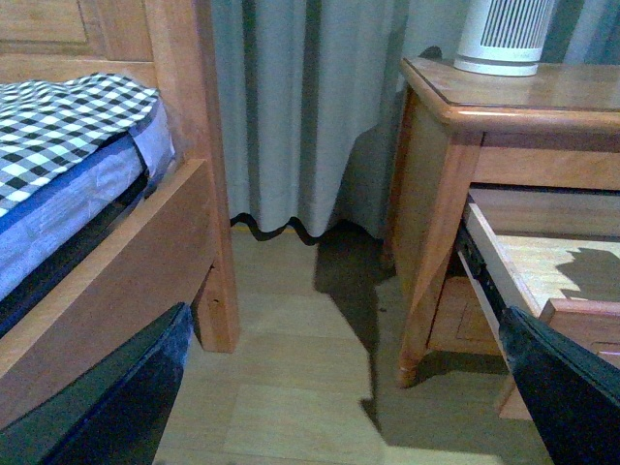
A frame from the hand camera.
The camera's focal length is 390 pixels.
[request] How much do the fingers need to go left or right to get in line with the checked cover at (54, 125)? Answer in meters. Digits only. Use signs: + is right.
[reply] -0.219
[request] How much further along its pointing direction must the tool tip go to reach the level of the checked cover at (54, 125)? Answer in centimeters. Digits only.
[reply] 24.4
